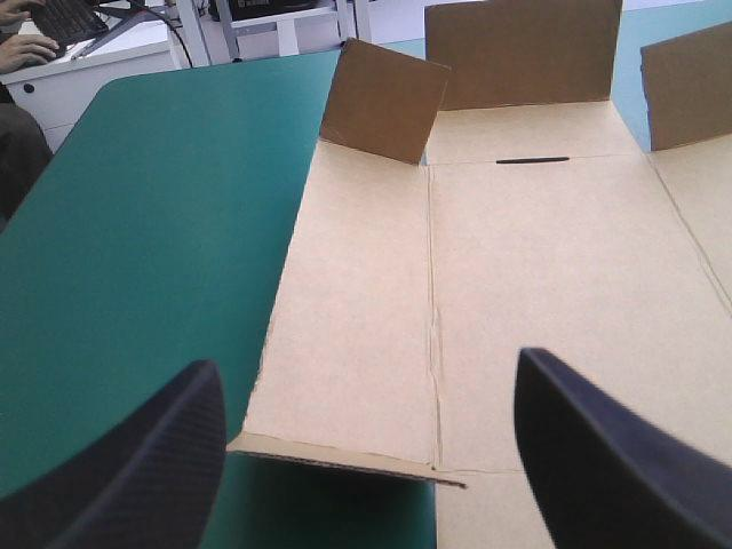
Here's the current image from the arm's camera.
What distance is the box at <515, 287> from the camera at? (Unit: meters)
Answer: 0.372
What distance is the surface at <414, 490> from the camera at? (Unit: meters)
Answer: 0.279
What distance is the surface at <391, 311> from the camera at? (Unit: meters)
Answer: 0.359
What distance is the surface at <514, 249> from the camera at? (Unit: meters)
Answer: 0.400
